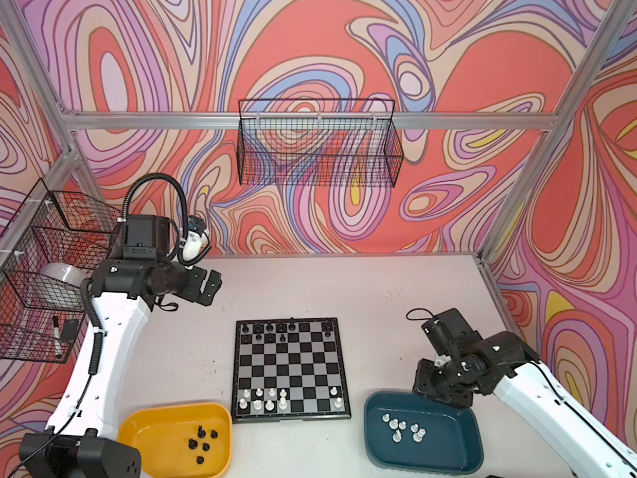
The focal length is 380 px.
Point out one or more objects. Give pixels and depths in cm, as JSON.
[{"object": "black white chess board", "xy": [285, 369], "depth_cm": 95.6}]
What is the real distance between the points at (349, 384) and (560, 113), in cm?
83.1
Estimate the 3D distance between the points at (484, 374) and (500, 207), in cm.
81.0
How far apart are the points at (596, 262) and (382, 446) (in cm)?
62.1
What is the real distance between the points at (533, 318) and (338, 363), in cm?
56.5
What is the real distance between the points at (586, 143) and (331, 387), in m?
0.812
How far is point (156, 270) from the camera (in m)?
0.535
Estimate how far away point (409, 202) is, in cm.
114.2
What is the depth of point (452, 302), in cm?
112.8
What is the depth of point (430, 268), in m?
1.280
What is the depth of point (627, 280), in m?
0.749
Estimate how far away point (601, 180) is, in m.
0.816
